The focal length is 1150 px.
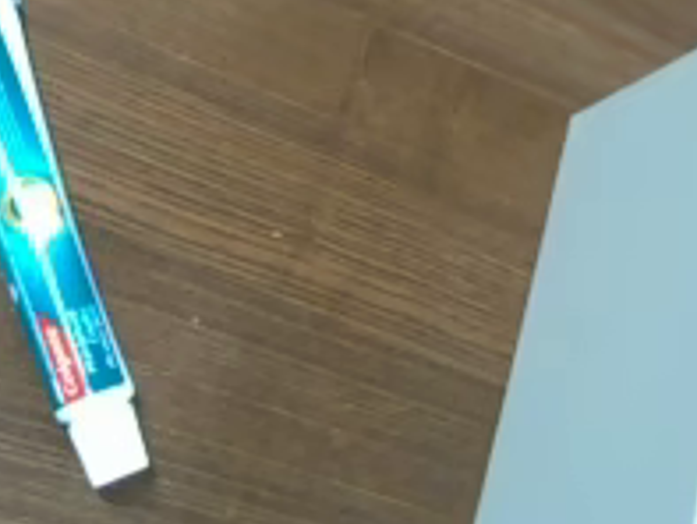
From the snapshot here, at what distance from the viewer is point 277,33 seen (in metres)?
0.37

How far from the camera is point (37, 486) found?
12.30 inches

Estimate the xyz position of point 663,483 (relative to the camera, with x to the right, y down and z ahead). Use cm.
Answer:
(7.6, 5.3, 28.5)

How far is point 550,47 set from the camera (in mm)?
416

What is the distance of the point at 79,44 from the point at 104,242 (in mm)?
61

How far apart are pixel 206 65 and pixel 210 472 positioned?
0.12 m

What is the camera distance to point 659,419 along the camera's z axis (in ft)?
0.97

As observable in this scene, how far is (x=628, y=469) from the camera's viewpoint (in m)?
0.30

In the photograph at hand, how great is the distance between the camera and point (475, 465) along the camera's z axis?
1.208 feet

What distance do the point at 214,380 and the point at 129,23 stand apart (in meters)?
0.11

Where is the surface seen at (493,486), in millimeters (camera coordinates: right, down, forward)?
(45, 69, 362)

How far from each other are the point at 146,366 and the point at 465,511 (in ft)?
0.36

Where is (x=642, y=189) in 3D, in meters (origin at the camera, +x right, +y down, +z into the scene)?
(0.088, -0.022, 0.347)

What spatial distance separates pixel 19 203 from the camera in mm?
308

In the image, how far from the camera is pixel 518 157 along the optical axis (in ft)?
1.31

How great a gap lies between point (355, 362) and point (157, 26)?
12.1cm

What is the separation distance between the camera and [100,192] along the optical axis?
13.21 inches
